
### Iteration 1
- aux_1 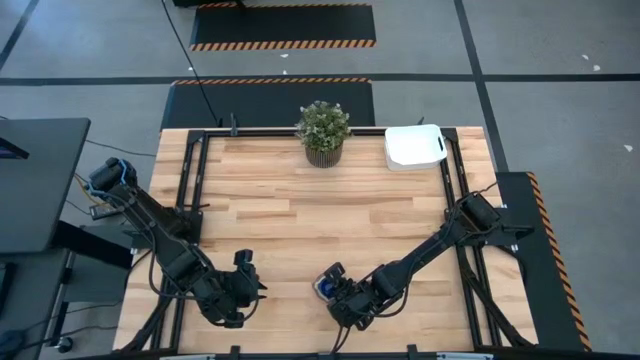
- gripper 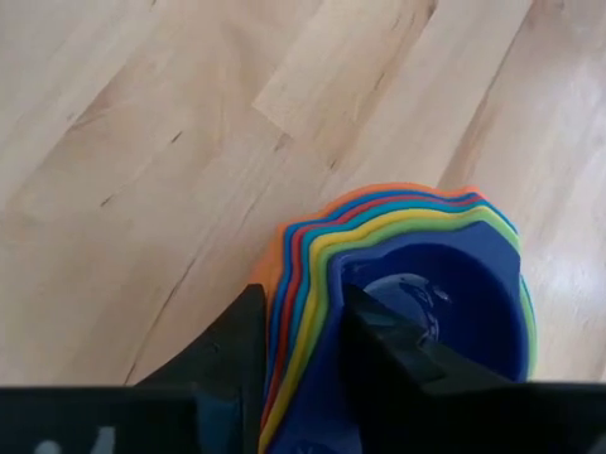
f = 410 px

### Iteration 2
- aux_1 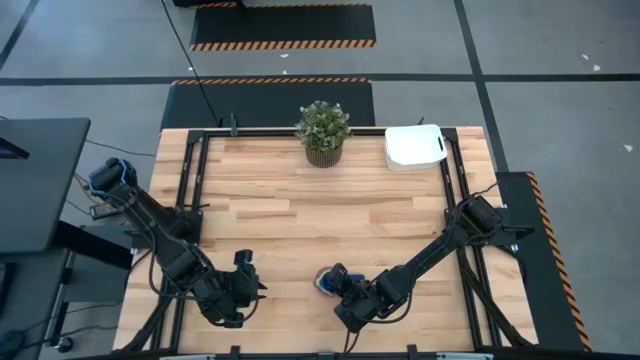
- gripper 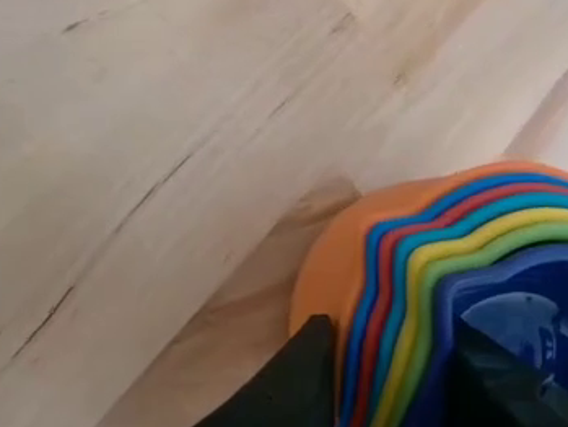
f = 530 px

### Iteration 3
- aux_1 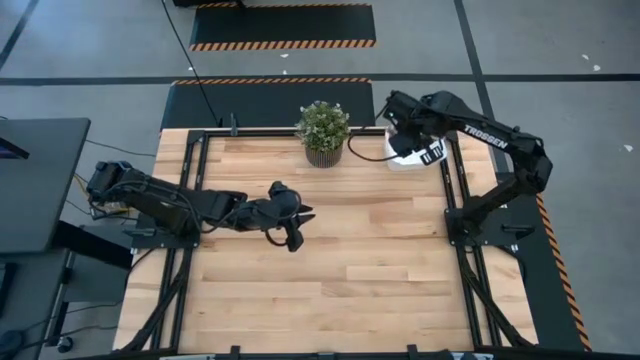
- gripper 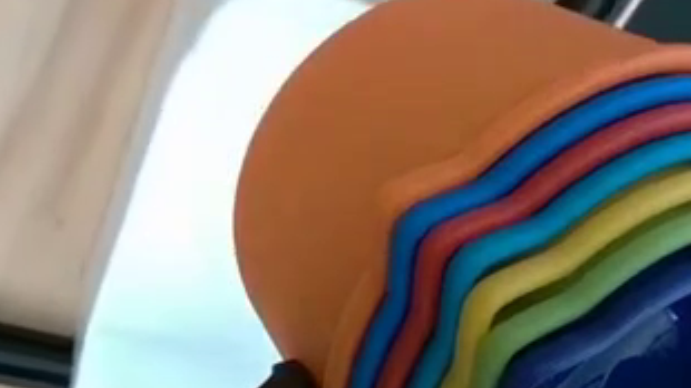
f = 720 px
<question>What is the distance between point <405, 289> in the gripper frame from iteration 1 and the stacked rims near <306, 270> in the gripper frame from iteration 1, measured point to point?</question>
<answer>about 1.2 inches</answer>
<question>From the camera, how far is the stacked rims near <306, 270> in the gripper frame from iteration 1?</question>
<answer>about 3.8 inches</answer>
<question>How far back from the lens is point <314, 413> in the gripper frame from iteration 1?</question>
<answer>about 3.6 inches</answer>
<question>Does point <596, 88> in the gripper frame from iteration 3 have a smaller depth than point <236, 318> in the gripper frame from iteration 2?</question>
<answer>yes</answer>
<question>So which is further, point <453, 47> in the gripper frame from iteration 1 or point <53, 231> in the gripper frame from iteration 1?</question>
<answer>point <453, 47> in the gripper frame from iteration 1</answer>
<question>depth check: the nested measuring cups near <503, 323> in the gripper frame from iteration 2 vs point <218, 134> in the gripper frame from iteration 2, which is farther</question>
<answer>point <218, 134> in the gripper frame from iteration 2</answer>
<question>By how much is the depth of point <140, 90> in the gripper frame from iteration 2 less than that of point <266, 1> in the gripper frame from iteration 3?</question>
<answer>3.6 inches</answer>
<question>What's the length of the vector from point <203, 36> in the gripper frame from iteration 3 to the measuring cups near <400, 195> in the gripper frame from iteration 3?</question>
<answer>about 6.1 inches</answer>
